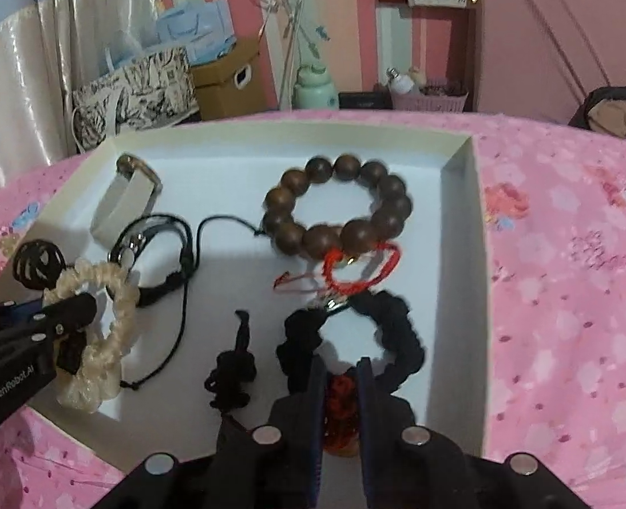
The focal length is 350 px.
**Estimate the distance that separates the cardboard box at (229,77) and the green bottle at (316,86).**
23.8 cm

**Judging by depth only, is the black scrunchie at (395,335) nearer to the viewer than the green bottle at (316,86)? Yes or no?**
yes

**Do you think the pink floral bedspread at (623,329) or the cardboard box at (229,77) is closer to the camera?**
the pink floral bedspread

